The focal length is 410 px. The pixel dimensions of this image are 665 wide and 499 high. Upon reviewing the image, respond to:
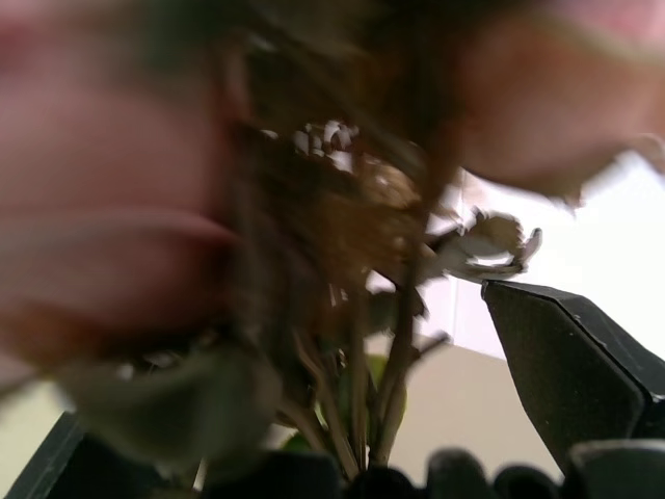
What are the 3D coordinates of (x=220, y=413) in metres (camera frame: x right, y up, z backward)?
(-0.017, -0.027, -0.066)

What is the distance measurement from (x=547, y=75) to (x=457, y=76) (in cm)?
1.9

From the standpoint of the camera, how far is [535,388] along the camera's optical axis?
8.4 centimetres

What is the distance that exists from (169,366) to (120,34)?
0.172 ft

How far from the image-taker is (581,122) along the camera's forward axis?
9.2 cm

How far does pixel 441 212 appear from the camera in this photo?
3.78 inches

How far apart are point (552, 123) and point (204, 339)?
8.6cm

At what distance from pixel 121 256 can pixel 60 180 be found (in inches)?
0.56

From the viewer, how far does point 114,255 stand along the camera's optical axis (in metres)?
0.065

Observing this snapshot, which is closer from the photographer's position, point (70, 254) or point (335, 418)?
point (70, 254)

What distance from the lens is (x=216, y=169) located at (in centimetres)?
7.3

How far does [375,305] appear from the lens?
9.4 cm

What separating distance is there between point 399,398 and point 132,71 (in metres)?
0.087

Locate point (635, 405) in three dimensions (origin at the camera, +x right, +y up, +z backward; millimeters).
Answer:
(46, -23, -60)

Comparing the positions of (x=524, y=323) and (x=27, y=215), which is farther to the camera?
(x=524, y=323)

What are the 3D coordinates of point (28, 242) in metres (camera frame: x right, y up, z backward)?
(-0.044, 0.001, -0.060)

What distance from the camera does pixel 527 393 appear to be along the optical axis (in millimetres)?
88

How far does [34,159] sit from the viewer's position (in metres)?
0.060

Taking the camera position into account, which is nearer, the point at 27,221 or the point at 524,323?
the point at 27,221

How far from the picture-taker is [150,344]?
67 millimetres

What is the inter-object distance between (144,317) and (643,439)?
80 mm
